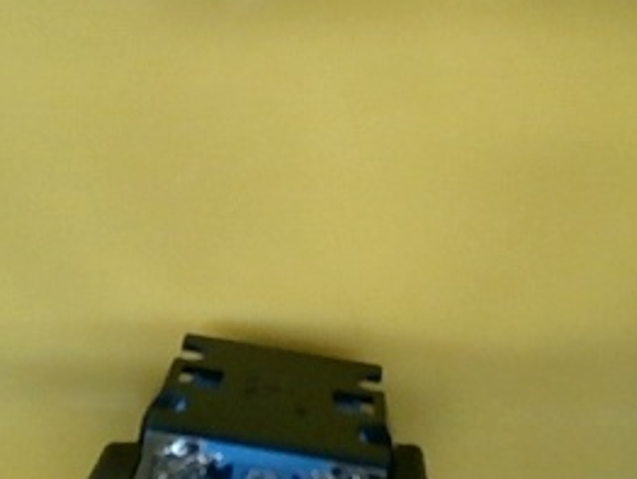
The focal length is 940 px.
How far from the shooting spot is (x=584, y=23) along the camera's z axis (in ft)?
0.44

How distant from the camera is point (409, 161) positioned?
0.15 metres

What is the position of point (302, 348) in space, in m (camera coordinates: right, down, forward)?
(-0.003, 0.018, 0.161)

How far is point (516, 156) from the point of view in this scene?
0.14 m

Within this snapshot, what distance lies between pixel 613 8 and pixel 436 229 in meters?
0.04

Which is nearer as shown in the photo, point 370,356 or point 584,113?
point 584,113

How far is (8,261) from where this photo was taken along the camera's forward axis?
0.16 metres

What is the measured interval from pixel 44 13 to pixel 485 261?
0.257 feet

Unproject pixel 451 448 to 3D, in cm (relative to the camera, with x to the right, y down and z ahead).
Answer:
(2.3, 3.6, 16.9)

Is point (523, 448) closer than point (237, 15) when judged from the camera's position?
No

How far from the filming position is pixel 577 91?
139mm

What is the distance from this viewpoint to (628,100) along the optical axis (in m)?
0.14

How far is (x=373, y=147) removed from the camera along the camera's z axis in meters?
0.14

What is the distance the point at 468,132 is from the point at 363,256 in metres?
0.03

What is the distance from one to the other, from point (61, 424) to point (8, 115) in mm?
57

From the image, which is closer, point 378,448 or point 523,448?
point 378,448

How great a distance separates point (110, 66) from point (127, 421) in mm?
65

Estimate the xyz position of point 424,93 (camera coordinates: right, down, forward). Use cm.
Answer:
(1.6, -2.2, 14.1)

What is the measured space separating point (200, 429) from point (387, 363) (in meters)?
0.04

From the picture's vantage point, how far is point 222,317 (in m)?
0.16

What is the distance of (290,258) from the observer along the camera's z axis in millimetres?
154
